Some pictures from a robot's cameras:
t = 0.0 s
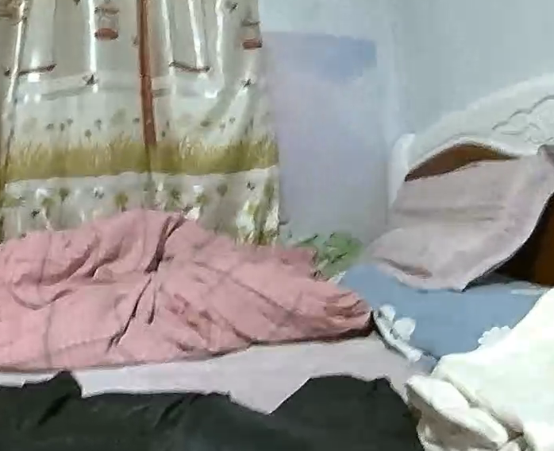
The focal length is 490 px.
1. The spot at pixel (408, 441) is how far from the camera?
Approximately 14.7 inches.
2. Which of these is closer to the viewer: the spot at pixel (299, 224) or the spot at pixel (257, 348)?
The spot at pixel (257, 348).
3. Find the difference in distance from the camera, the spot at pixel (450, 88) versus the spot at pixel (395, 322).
Approximately 24.2 inches.
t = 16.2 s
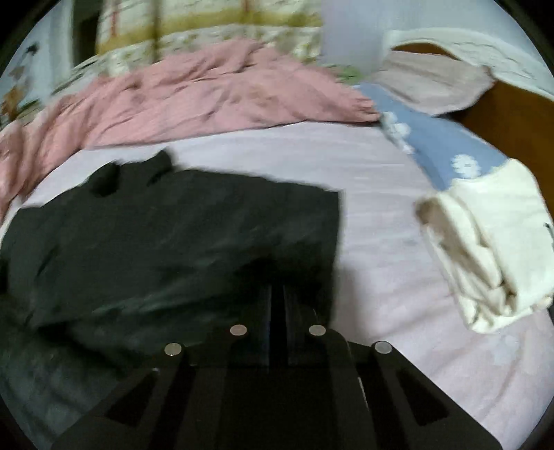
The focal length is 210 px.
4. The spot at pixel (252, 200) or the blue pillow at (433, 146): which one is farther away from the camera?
The blue pillow at (433, 146).
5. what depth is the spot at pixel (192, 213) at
Approximately 7.5 inches.
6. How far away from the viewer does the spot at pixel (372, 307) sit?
Approximately 6.5 inches.
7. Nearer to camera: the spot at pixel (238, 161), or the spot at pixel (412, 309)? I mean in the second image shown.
The spot at pixel (412, 309).
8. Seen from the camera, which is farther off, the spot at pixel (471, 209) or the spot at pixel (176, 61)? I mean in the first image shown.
The spot at pixel (176, 61).
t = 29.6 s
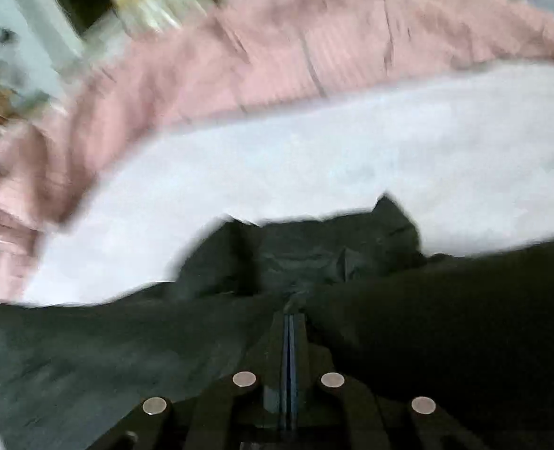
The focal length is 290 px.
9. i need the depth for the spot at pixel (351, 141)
Approximately 11.3 inches.
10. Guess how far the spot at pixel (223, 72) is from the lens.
Approximately 16.7 inches.
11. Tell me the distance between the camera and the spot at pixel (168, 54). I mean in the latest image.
Approximately 18.8 inches.
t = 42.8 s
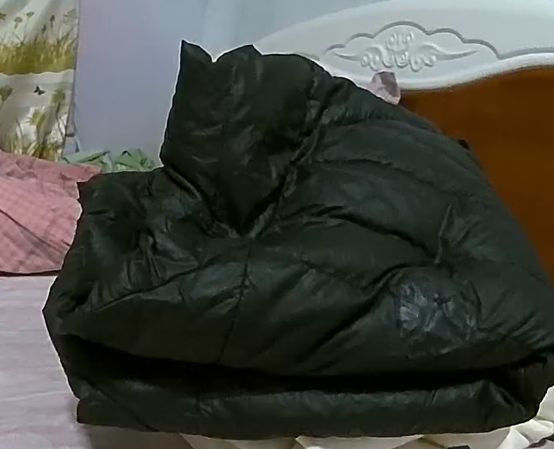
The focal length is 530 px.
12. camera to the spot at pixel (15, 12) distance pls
Approximately 44.9 inches.
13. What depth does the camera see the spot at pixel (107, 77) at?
Approximately 55.2 inches.
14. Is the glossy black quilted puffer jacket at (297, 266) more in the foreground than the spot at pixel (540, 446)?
Yes.
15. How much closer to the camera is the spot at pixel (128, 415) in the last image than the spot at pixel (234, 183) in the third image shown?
2.0 inches.
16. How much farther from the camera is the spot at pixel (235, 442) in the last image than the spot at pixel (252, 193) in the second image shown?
3.4 inches.
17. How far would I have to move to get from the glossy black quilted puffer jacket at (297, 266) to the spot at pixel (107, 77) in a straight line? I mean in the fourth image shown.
Approximately 51.8 inches.
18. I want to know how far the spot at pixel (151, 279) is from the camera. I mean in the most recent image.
Approximately 10.1 inches.
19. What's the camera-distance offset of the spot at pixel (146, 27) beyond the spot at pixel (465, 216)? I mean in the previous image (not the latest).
Approximately 25.0 inches.
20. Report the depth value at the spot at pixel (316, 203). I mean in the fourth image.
Approximately 11.5 inches.
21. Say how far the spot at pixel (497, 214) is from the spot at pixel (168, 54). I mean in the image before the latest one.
Approximately 23.3 inches.
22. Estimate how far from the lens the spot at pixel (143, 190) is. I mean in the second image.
Approximately 8.7 inches.
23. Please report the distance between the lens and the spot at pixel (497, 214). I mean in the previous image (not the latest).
Approximately 7.1 inches.
